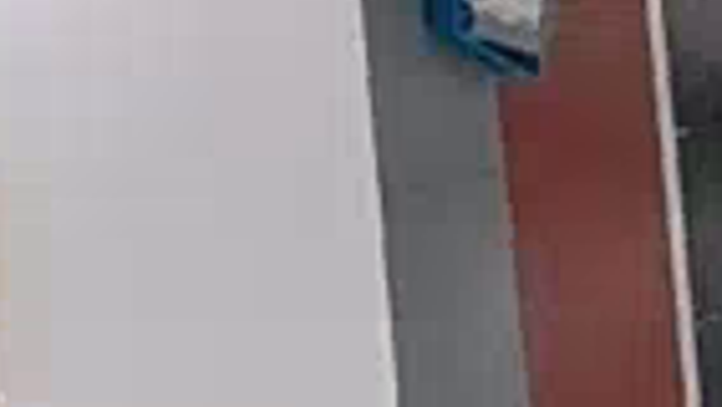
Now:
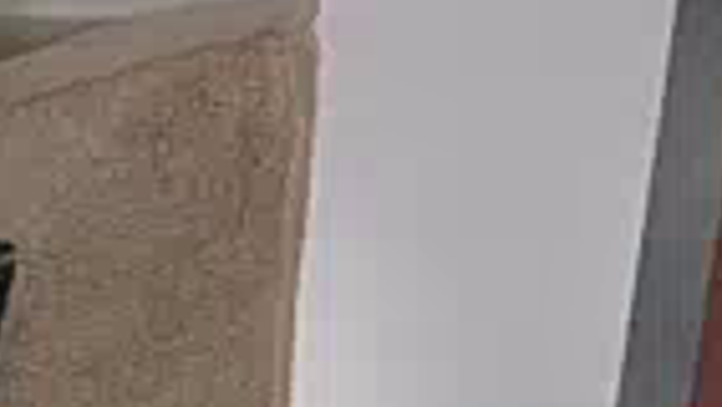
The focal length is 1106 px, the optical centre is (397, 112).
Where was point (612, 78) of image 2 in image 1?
[320, 184]
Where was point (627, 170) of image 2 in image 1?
[360, 279]
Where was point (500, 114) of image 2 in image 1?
[202, 233]
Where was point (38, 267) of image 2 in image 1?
out of view
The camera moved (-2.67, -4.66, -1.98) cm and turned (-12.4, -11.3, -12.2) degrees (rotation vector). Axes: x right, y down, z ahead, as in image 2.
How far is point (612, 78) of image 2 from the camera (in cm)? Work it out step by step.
In image 1: (320, 184)
Lens distortion: small
With the camera's turn undone = (320, 184) rotated by (12.4, 11.3, 12.2) degrees = (551, -51)
Disparity in y = -51 − 78 = -129 px
Pixels from centre = -51 − 112 = -163 px
Depth = (focal length × move down − pixels from centre × move ahead) / disparity = (1106 × (-4.66) − (-163) × (-1.98)) / (-129) = (-5153.96 − 322.74) / (-129) = -5476.7 / (-129) = 42.5 cm
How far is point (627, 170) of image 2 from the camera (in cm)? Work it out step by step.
In image 1: (360, 279)
Lens distortion: small
With the camera's turn undone = (360, 279) rotated by (12.4, 11.3, 12.2) degrees = (569, 52)
Disparity in y = 52 − 170 = -118 px
Pixels from centre = 52 − 112 = -60 px
Depth = (focal length × move down − pixels from centre × move ahead) / disparity = (1106 × (-4.66) − (-60) × (-1.98)) / (-118) = (-5153.96 − 118.8) / (-118) = -5272.76 / (-118) = 44.7 cm
